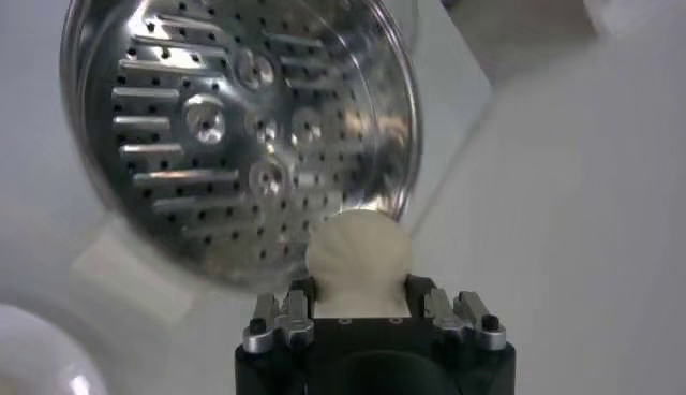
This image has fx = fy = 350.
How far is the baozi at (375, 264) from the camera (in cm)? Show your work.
Actual span ≈ 6.9 cm
Endpoints: (307, 264), (412, 264)
Span in the image = 412 - 307 = 105 px
Distance from the camera = focal length · actual span / span in the image = 350 · 6.9 / 105 = 23.0 cm
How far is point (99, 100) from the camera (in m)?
0.27
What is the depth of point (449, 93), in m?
0.71
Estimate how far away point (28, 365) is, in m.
0.35
